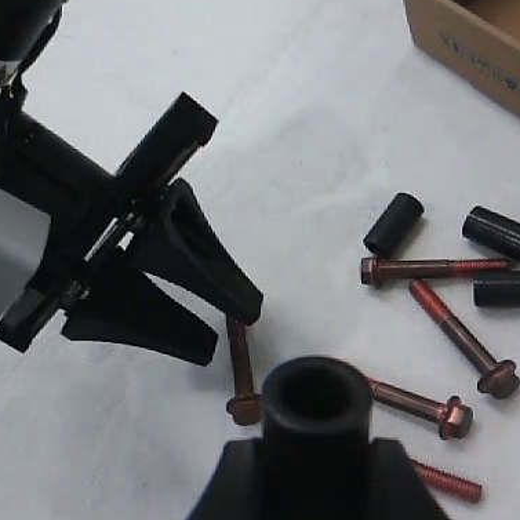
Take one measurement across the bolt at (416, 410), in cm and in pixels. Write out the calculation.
Actual size ≈ 4.1 cm
Edges: (385, 404), (471, 422)
Size in pixels = √((471 - 385)² + (422 - 404)²) = 88 px
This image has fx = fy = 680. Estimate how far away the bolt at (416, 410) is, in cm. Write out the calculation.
Depth = focal length · actual size / size in pixels = 680 · 4.1 / 88 = 31.7 cm
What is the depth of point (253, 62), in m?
0.475
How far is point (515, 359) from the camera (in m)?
0.323
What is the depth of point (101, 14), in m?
0.556
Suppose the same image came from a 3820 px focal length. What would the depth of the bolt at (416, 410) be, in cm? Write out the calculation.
Depth = focal length · actual size / size in pixels = 3820 · 4.1 / 88 = 178.0 cm
